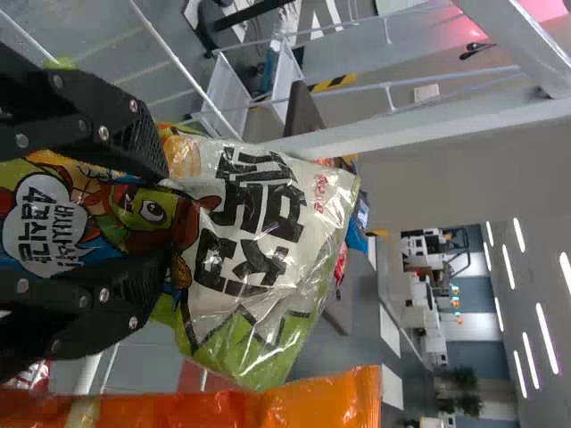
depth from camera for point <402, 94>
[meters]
The camera is 1.78 metres from point <402, 94>.
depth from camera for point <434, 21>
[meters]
The camera is 1.88 metres from point <434, 21>.
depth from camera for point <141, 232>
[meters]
The camera is 0.16 metres from point <141, 232>.
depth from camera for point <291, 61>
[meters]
The camera is 2.03 metres from point <291, 61>.
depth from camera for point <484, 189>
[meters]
The camera is 1.77 metres from point <484, 189>.
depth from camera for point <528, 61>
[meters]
The camera is 0.17 metres from point <528, 61>.
